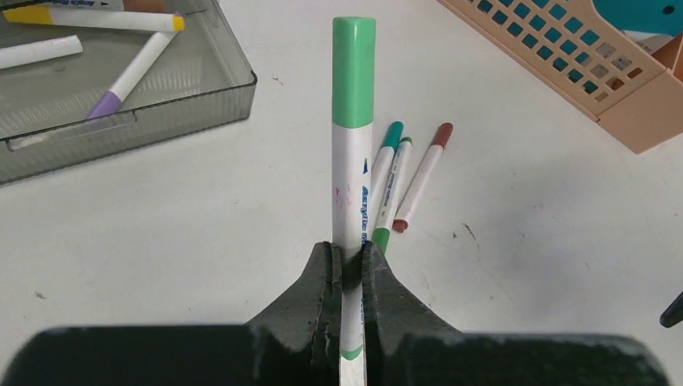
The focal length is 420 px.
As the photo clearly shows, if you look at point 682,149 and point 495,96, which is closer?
point 495,96

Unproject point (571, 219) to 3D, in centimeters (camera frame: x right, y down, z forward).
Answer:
(22.8, 2.7, 40.3)

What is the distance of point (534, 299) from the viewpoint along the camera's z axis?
14.15 inches

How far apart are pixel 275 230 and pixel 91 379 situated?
0.296m

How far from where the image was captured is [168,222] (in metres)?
0.307

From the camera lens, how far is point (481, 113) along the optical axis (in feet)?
1.394

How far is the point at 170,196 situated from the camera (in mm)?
315

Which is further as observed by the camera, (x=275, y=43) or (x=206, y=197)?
(x=275, y=43)

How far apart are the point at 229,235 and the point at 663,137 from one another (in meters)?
0.453

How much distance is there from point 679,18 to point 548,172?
0.180 meters

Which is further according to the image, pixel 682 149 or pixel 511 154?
pixel 682 149

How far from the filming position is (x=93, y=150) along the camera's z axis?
29.7 cm

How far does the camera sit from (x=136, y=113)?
27.8 cm

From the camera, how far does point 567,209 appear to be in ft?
1.336

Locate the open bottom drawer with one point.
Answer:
(90, 111)

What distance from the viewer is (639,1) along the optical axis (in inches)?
14.75

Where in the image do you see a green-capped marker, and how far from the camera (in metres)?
[354,130], 0.118 metres

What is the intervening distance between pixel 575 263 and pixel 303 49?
32.7 cm

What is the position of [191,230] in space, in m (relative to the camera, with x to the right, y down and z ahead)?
(-0.110, 0.028, 0.309)
